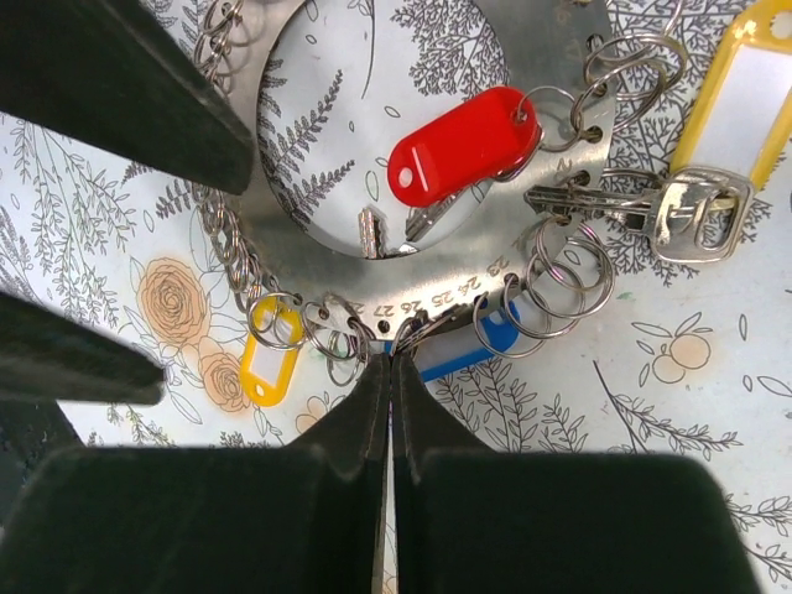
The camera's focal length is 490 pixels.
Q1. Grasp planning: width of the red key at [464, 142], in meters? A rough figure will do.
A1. To fit around the red key at [464, 142], the fingers should spread 0.02 meters.

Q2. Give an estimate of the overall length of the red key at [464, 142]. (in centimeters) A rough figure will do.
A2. A ruler laid along the red key at [464, 142] would read about 5 centimeters.

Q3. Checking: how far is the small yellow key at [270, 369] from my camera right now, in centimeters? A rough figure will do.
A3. The z-distance from the camera to the small yellow key at [270, 369] is 19 centimeters.

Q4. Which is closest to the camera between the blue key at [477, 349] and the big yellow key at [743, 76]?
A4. Weighing the blue key at [477, 349] against the big yellow key at [743, 76] for camera distance, the nearer is the big yellow key.

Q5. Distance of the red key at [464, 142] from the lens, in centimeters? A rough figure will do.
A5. From the lens, the red key at [464, 142] is about 13 centimeters away.

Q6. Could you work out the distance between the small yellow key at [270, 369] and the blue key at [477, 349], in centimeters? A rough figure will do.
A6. Measured point to point, the small yellow key at [270, 369] and the blue key at [477, 349] are 9 centimeters apart.

